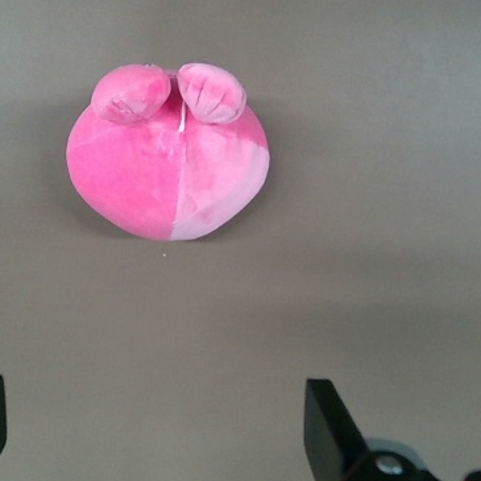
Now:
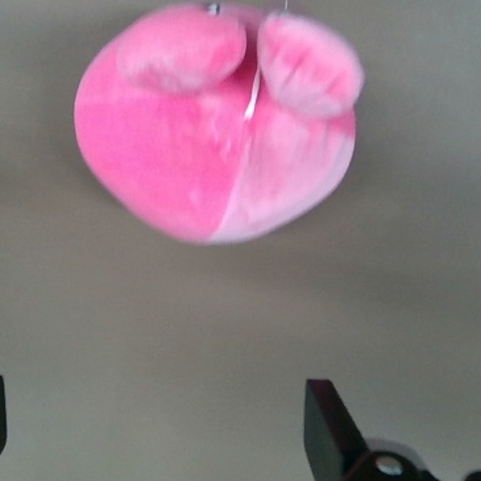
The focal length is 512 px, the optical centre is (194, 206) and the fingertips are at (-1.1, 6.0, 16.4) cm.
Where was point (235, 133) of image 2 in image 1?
[174, 142]
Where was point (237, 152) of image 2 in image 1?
[178, 154]
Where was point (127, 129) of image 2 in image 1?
[104, 156]
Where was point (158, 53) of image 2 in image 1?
[116, 92]
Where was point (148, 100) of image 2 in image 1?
[116, 133]
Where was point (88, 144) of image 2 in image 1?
[79, 175]
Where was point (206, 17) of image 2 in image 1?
[142, 68]
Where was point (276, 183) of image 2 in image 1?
[210, 177]
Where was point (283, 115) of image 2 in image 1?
[205, 128]
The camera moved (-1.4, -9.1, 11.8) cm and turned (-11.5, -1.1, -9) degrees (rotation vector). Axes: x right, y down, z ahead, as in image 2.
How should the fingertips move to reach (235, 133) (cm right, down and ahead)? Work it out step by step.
Same point in image 1: (174, 142)
Lens distortion: small
With the camera's turn undone = (174, 142) rotated by (11.5, 1.1, 9) degrees = (202, 32)
Shift in y = 32 − 133 = -101 px
Pixels from centre = 32 − 206 = -174 px
Depth = (focal length × move down − pixels from centre × move ahead) / shift = (512 × (-9.1) − (-174) × 11.8) / (-101) = (-4659.2 − (-2053.2)) / (-101) = -2606 / (-101) = 25.8 cm
Right of the camera = (x − centre x) × depth / focal length = (235 − 194) × 25.8 / 512 = 2.1 cm
Down from the camera = (y − centre y) × depth / focal length = (133 − 206) × 25.8 / 512 = -3.7 cm
Offset = (right, down, depth) − fingertips = (2.1, -3.7, 25.8) − (-1.1, 6.0, 16.4) = (3.2, -9.7, 9.4) cm
If I closed now, would that point be between the fingertips? no
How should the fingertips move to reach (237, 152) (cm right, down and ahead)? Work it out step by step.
Same point in image 1: (178, 154)
Lens distortion: small
With the camera's turn undone = (178, 154) rotated by (11.5, 1.1, 9) degrees = (204, 46)
Shift in y = 46 − 152 = -106 px
Pixels from centre = 46 − 206 = -160 px
Depth = (focal length × move down − pixels from centre × move ahead) / shift = (512 × (-9.1) − (-160) × 11.8) / (-106) = (-4659.2 − (-1888)) / (-106) = -2771.2 / (-106) = 26.1 cm
Right of the camera = (x − centre x) × depth / focal length = (237 − 194) × 26.1 / 512 = 2.2 cm
Down from the camera = (y − centre y) × depth / focal length = (152 − 206) × 26.1 / 512 = -2.8 cm
Offset = (right, down, depth) − fingertips = (2.2, -2.8, 26.1) − (-1.1, 6.0, 16.4) = (3.3, -8.8, 9.7) cm
If I closed now, would that point be between the fingertips? no
